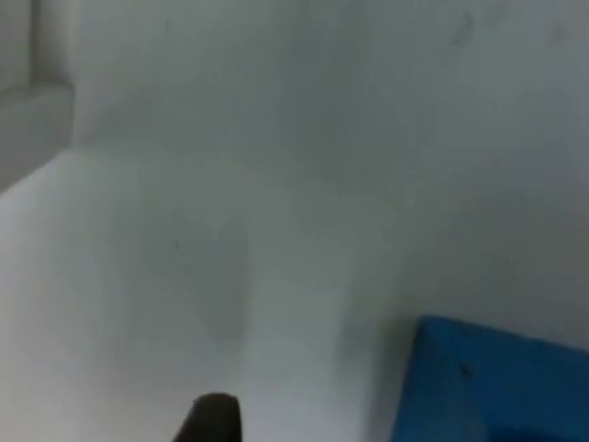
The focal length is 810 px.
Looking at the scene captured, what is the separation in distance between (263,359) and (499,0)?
77 millimetres

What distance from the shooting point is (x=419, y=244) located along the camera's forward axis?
149 millimetres

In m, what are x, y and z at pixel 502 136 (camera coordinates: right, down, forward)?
(0.037, -0.015, 0.146)

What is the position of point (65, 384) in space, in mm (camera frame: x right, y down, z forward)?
(-43, 31, 150)

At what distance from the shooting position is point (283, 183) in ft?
0.481

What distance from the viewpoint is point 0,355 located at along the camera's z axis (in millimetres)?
149

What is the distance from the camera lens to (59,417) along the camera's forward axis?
0.151 metres

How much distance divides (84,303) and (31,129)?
0.037m

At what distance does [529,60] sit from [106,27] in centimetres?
7.5

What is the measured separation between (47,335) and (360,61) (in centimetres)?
7.6

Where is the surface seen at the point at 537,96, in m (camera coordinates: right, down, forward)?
(0.043, -0.022, 0.146)

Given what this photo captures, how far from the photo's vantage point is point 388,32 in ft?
0.472

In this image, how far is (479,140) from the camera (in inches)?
5.77

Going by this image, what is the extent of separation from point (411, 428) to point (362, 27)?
7.0 centimetres

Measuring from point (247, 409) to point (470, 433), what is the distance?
0.054 m

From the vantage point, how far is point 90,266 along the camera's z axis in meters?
0.148

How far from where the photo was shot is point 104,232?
0.147m

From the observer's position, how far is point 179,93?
14.4 cm
